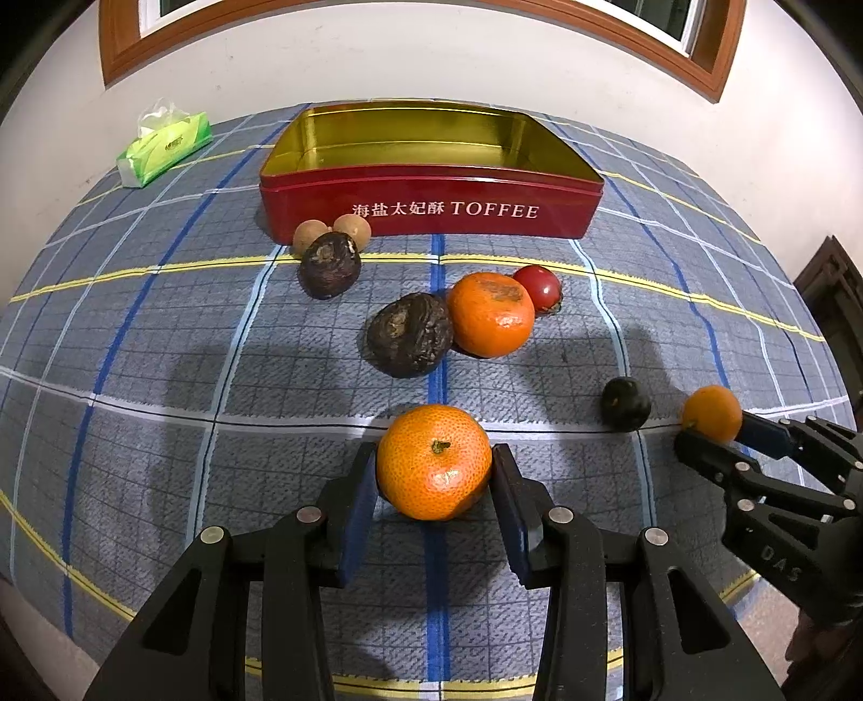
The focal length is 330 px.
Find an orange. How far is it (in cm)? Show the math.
Location: (432, 453)
Edges: (433, 404), (433, 520)
Apparent size = 520 − 404 = 116 px
Real size ≈ 3.9 cm
Depth = focal length × real size ÷ apparent size = 330 × 3.9 ÷ 116 = 11.1 cm
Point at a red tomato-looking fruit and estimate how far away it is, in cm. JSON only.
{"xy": [543, 288], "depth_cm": 15.9}
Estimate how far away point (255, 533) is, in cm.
7.0
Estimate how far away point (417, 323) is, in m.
0.134
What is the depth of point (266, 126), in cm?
34.4
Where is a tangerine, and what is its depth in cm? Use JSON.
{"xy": [711, 410], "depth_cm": 12.3}
